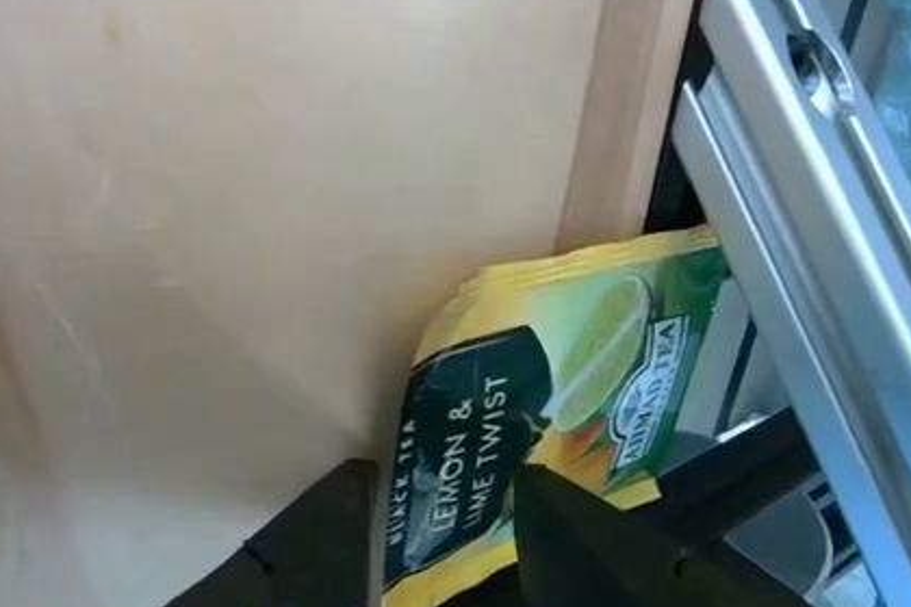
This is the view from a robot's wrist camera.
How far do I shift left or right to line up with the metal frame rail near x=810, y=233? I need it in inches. right: 2.1
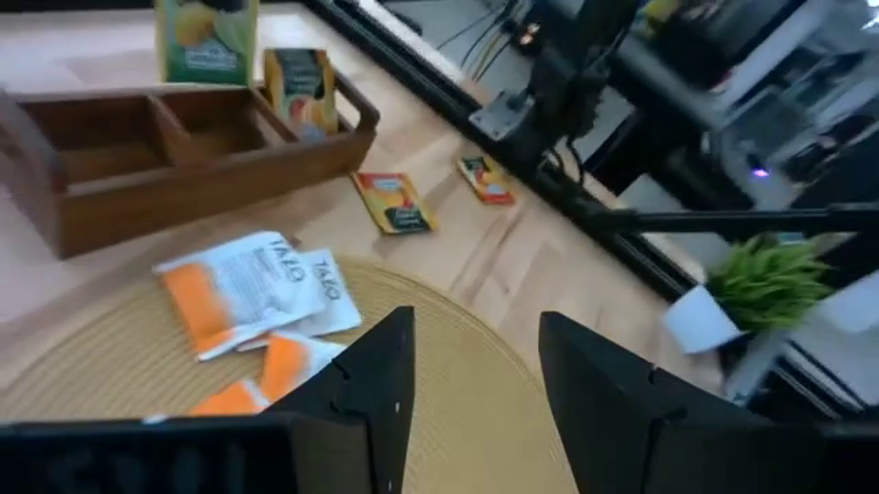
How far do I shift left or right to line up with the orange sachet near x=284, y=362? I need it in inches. left: 4.1
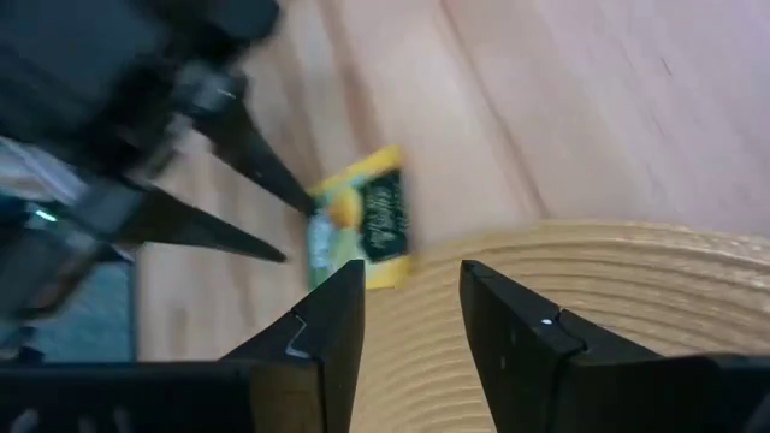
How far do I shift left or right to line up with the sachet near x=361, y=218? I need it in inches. left: 0.8
